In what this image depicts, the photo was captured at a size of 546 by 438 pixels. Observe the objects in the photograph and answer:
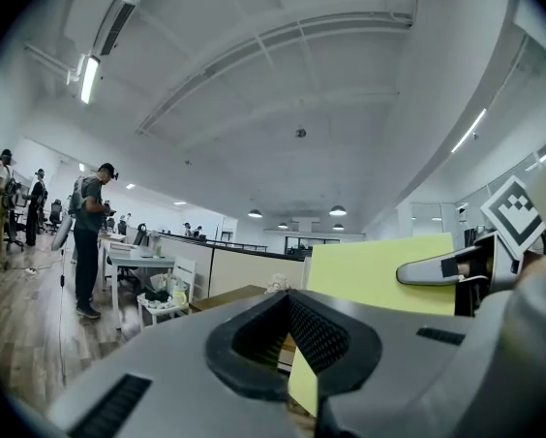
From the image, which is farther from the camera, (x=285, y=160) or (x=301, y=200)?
(x=301, y=200)

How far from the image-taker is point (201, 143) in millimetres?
3559

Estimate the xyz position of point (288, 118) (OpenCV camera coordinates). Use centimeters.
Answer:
(29.5, -201.4, 257.0)

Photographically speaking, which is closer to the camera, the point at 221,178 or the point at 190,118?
the point at 190,118

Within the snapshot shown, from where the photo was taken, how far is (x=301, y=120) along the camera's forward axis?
8.401 ft

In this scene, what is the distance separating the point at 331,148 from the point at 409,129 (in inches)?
75.38

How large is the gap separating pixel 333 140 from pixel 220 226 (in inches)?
215.41

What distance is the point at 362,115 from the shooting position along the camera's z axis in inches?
83.04

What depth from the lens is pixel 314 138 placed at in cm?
298.1

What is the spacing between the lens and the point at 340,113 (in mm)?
2210

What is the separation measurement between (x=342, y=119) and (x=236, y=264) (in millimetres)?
3052

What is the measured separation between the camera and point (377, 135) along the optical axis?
2433mm

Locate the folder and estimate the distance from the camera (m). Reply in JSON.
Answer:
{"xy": [378, 275], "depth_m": 0.174}

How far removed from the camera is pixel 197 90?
199.6 centimetres

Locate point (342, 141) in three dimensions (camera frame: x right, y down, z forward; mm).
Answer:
(1576, -1782, 2909)

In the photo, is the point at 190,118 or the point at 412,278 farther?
the point at 190,118

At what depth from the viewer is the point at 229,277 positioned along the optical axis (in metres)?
1.270

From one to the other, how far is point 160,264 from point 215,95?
9.361 feet
